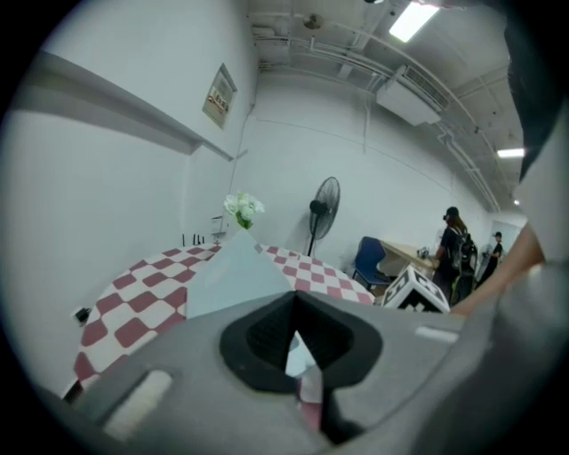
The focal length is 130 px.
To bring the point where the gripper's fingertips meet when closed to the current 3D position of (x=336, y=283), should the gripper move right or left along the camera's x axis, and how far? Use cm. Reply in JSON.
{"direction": "right", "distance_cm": 20.1}

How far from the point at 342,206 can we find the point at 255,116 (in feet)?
5.688

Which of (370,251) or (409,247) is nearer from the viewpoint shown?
(370,251)

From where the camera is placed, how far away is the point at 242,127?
4.861 ft

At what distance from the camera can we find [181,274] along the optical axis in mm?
390

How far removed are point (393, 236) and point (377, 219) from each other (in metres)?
0.477

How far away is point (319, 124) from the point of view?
1.560 meters

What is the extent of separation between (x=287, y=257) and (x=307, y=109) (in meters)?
1.956

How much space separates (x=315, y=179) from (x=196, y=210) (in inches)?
56.55

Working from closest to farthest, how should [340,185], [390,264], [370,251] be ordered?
[370,251] → [340,185] → [390,264]

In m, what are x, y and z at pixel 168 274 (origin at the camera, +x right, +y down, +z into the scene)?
(-0.426, 0.167, 0.363)

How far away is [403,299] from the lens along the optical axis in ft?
0.355

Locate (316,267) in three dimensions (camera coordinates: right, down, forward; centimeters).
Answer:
(14.4, 21.7, 69.6)

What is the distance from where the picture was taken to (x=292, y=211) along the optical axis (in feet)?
5.898

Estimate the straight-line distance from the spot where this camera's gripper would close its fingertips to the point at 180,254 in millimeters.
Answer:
634

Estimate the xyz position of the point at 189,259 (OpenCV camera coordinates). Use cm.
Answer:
(-42.5, 14.2, 48.6)

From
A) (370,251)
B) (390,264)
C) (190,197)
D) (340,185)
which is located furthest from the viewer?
(390,264)

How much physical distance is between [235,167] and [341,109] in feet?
5.676

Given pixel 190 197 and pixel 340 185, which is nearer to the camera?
pixel 190 197

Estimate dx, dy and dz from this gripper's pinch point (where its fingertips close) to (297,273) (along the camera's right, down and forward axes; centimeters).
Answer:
(2.6, 16.2, 49.0)

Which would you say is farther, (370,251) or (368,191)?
(368,191)

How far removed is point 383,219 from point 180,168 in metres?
2.592

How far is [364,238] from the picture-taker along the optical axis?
1555mm

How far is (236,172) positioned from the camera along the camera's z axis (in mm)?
1656

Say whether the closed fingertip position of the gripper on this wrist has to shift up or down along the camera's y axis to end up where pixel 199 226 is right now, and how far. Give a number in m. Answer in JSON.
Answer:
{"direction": "up", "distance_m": 0.057}

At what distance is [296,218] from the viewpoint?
1.816 meters

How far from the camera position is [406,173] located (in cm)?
172.5
